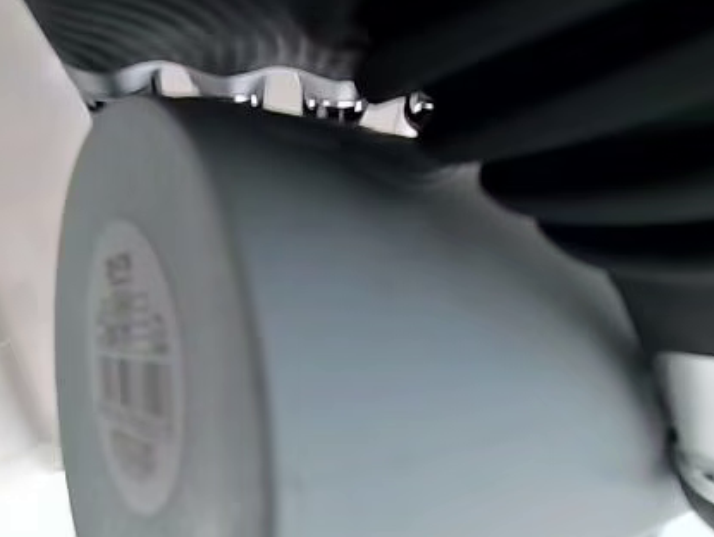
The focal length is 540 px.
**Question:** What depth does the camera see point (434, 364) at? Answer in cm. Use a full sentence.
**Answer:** The camera sees point (434, 364) at a depth of 7.3 centimeters.

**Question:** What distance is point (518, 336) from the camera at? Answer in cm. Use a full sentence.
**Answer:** The depth of point (518, 336) is 8.2 centimeters.

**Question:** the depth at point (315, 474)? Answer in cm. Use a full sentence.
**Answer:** Point (315, 474) lies at roughly 6.1 centimeters from the camera.

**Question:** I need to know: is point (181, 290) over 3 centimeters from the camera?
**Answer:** yes

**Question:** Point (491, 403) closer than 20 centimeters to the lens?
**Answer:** yes

